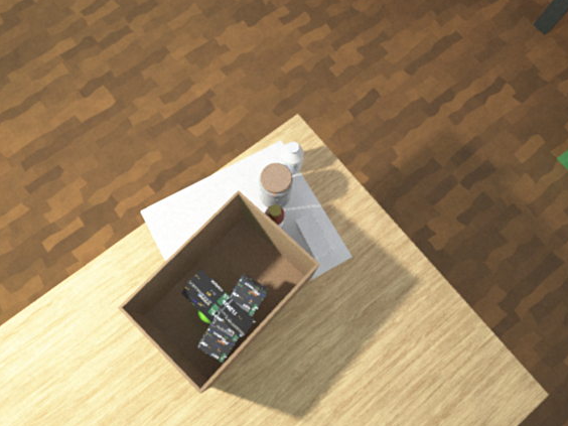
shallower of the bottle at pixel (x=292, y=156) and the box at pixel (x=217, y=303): box
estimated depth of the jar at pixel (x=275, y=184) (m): 1.2
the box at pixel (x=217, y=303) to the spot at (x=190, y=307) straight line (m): 0.2
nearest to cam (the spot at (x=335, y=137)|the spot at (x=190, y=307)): spot at (x=190, y=307)
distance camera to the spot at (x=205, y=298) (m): 1.1
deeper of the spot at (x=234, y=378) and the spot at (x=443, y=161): spot at (x=443, y=161)
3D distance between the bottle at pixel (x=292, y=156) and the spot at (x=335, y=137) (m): 1.0
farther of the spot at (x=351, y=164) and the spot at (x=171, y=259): spot at (x=351, y=164)
